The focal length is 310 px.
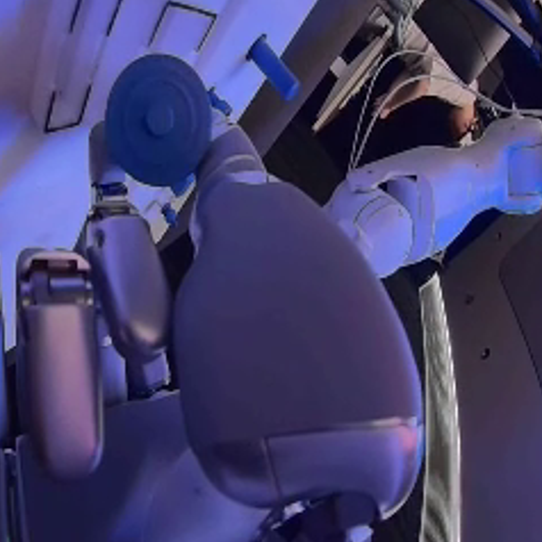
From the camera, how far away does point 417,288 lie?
302.8 centimetres

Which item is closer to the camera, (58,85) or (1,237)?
(58,85)

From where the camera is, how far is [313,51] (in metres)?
0.404

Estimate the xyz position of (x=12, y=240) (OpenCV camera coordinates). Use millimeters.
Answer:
(-147, -10, 133)

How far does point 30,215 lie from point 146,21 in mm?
115

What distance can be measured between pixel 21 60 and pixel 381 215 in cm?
35.1

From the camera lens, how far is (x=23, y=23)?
0.060m

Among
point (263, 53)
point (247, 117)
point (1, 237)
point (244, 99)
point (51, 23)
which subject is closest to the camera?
point (51, 23)

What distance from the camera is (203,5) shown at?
13.6 cm

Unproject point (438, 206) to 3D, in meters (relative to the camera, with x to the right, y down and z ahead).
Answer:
(0.219, -0.058, 0.375)

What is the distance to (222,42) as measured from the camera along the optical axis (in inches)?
7.03

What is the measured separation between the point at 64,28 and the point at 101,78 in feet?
0.095

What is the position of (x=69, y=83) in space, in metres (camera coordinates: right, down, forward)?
(-0.071, -0.055, 0.085)

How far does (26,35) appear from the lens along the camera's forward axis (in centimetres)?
6.4

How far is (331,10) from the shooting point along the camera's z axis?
0.335m

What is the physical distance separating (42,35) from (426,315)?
3204 mm

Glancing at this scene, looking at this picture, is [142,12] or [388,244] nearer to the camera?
[142,12]

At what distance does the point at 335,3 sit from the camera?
333 mm

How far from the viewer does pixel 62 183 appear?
0.141 m

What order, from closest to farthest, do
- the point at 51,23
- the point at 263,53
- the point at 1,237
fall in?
the point at 51,23 → the point at 1,237 → the point at 263,53

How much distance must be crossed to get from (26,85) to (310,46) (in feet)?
1.280

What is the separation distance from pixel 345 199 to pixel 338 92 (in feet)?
4.536
